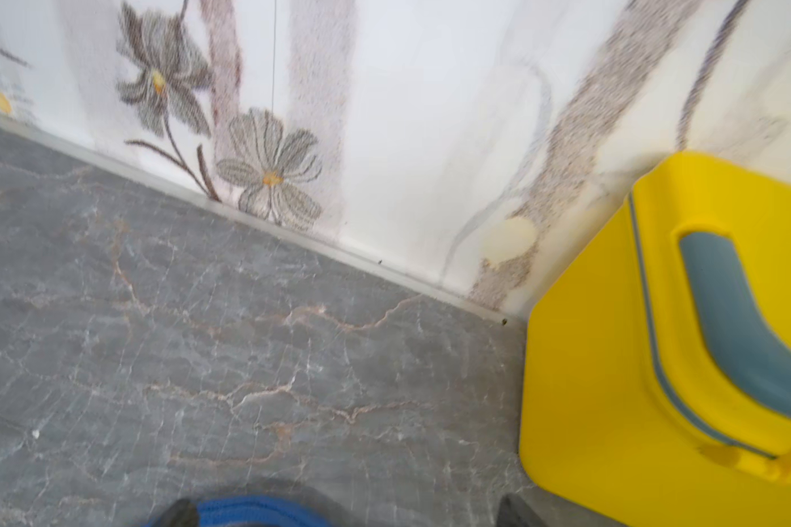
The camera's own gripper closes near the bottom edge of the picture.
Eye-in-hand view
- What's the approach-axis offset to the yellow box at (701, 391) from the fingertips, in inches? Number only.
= 2.1
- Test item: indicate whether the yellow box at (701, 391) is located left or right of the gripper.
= right
